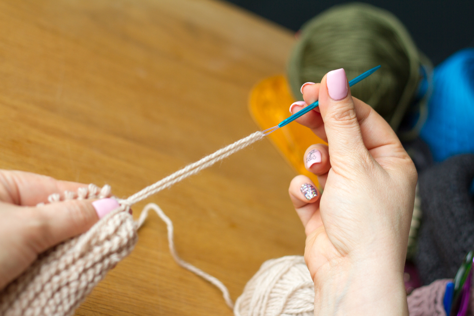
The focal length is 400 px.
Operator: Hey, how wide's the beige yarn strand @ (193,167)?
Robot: roughly 0.6 cm
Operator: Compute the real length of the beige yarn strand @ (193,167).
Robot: Estimated 8.7 cm.
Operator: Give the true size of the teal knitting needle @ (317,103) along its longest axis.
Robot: 7.6 cm, roughly.
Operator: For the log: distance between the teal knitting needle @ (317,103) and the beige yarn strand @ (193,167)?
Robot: It's about 7.7 cm.
